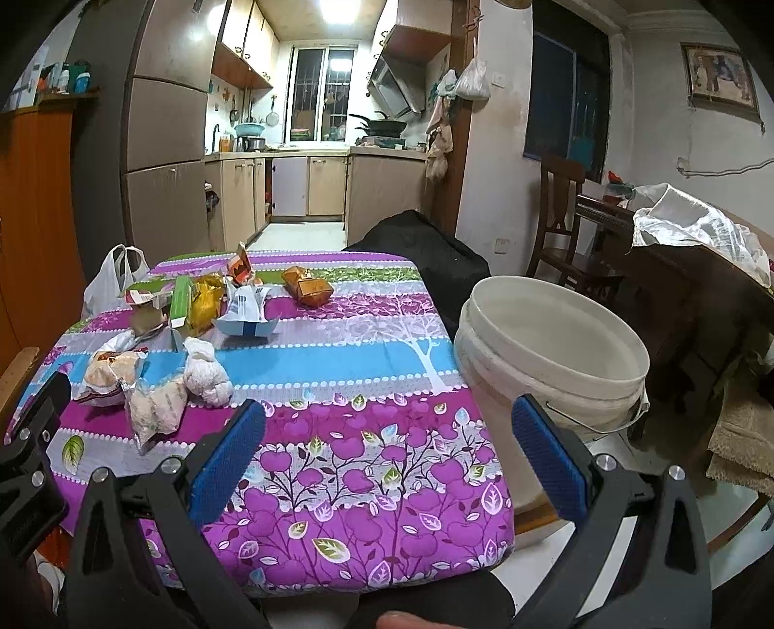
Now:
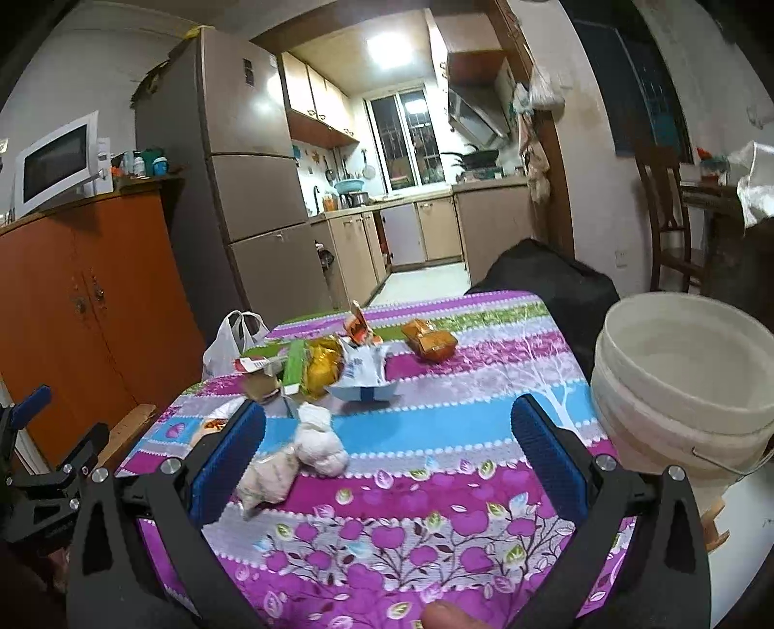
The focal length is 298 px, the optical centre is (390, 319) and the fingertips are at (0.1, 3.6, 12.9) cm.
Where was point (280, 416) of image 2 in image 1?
[165, 350]
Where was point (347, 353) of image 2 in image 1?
[230, 291]
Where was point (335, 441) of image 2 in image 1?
[221, 371]
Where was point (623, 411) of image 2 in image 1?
[482, 364]
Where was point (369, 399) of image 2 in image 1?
[250, 335]
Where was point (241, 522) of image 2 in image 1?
[138, 457]
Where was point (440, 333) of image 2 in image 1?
[318, 281]
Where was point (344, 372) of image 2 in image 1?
[229, 307]
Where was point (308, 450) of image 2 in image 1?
[198, 378]
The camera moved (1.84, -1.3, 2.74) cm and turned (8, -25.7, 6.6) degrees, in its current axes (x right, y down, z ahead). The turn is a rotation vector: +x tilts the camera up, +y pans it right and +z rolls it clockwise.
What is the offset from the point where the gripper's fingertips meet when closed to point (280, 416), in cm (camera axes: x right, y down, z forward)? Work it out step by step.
In image 1: (165, 350)
Lens distortion: too large to triangulate
Depth by eye ~ 33.4 cm
Right of the camera ~ -13.5 cm
Down from the camera ~ 12.0 cm
Offset = (right, down, depth) - fingertips = (-13.5, 12.0, 33.4) - (0.1, 3.6, 12.9) = (-13.6, 8.4, 20.5) cm
Between the fingers? no
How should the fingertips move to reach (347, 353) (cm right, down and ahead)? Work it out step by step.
In image 1: (230, 291)
Lens distortion: too large to triangulate
Depth by eye ~ 38.1 cm
Right of the camera = (x - centre x) * depth / focal length = (347 - 390) * 38.1 / 298 = -5.5 cm
Down from the camera = (y - centre y) * depth / focal length = (353 - 319) * 38.1 / 298 = 4.3 cm
Offset = (right, down, depth) - fingertips = (-5.5, 4.3, 38.1) - (0.1, 3.6, 12.9) = (-5.6, 0.7, 25.2) cm
Between the fingers? no
